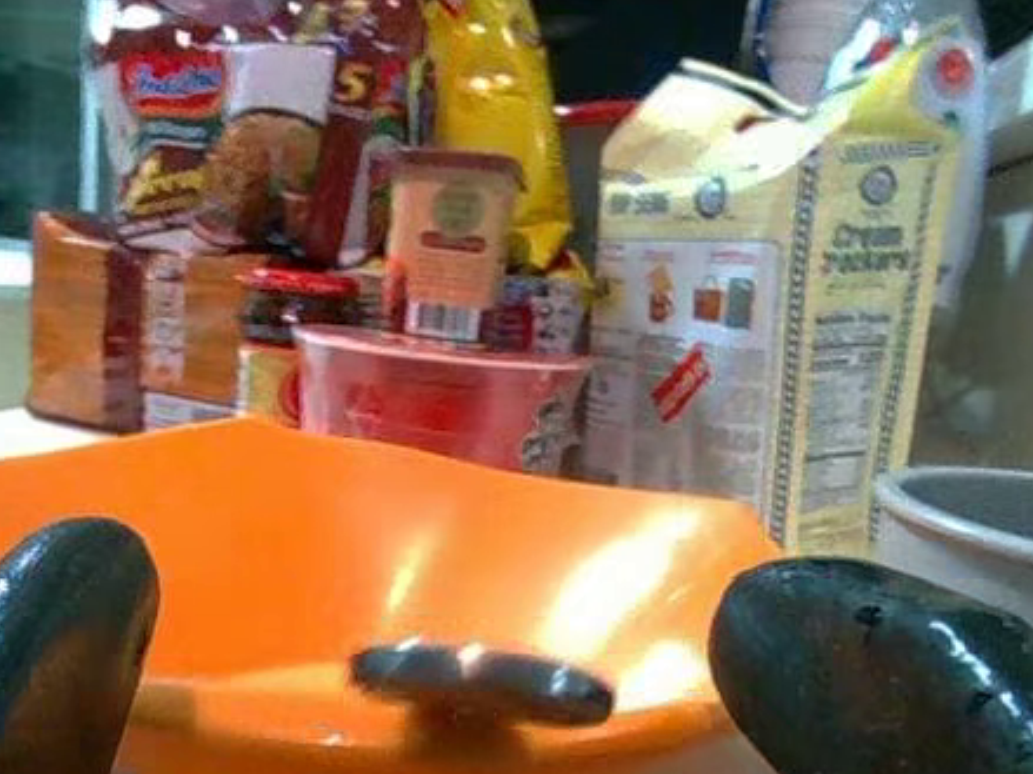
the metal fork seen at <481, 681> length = 1.1 inches
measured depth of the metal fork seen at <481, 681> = 3.5 inches
